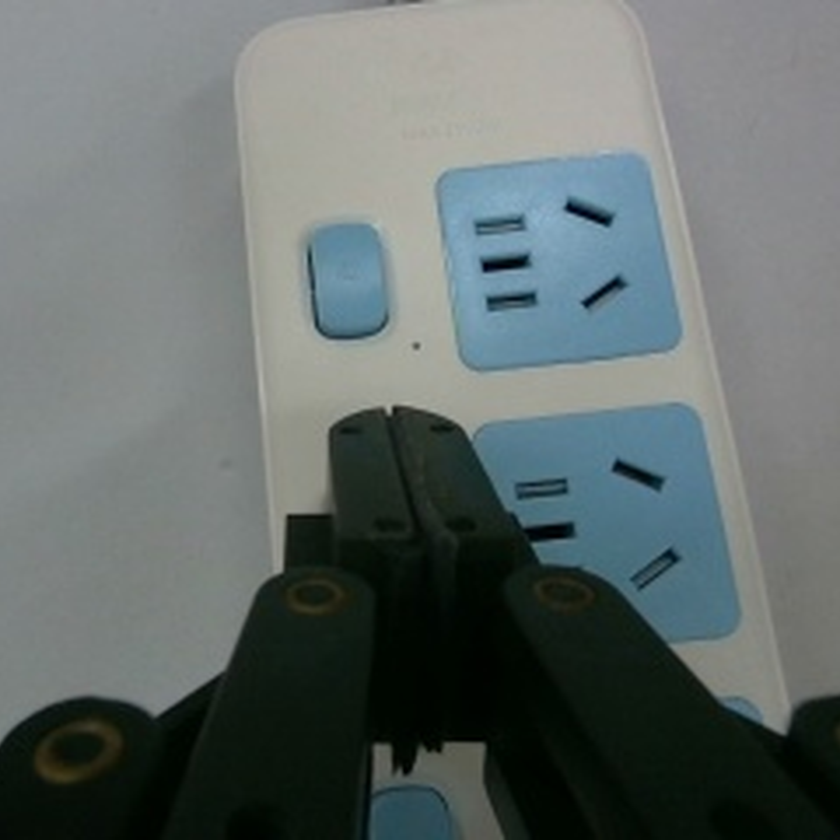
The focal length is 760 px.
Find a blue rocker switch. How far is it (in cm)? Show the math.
Position in the image: (348, 285)
Opposite edges: (348, 225), (348, 337)
Size in pixels = 337 - 225 = 112 px
Actual size: about 1.8 cm
Distance from the camera = focal length * actual size / size in pixels = 760 * 1.8 / 112 = 12.2 cm
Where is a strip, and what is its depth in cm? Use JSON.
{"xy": [358, 106], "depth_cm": 12.8}
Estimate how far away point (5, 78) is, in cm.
16.7
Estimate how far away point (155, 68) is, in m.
0.166
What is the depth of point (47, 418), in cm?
14.9
